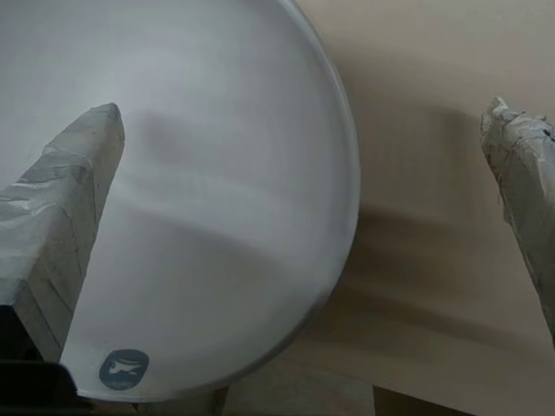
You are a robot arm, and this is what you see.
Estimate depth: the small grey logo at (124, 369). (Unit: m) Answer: Maybe 0.128 m.
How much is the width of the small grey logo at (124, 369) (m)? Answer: Approximately 0.011 m.
